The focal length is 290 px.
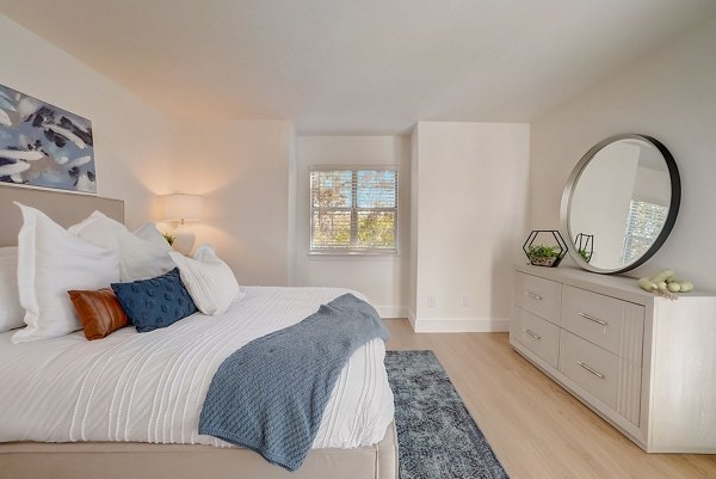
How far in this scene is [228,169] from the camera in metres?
3.28

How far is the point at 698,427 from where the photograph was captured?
152 cm

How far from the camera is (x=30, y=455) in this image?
3.26 ft

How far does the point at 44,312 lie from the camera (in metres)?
1.20

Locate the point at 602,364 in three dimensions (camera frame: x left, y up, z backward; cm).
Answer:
(-155, -79, -181)

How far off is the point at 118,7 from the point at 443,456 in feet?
9.92

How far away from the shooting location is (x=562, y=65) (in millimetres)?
2143

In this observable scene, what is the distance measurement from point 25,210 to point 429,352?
2827 mm

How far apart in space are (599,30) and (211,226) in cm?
370

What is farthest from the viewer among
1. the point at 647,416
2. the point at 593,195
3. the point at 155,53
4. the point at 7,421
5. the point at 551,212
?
the point at 551,212

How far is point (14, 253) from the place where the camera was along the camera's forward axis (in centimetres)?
138

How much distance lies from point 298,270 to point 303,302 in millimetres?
1973

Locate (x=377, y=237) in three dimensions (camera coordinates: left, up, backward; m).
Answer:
(-0.26, 0.03, -3.79)

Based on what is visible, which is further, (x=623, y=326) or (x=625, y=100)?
(x=625, y=100)

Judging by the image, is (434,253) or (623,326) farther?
(434,253)

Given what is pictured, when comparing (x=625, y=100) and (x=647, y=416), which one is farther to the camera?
(x=625, y=100)

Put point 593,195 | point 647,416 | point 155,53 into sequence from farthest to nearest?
point 593,195 > point 155,53 > point 647,416

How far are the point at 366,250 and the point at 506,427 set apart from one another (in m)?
2.40

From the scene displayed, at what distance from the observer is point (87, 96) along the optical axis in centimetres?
222

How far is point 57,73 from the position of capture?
2016mm

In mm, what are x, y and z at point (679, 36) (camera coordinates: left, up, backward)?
(-2051, 1294, -1825)

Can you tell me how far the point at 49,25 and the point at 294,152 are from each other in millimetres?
2090

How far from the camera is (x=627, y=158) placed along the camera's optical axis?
2139 millimetres
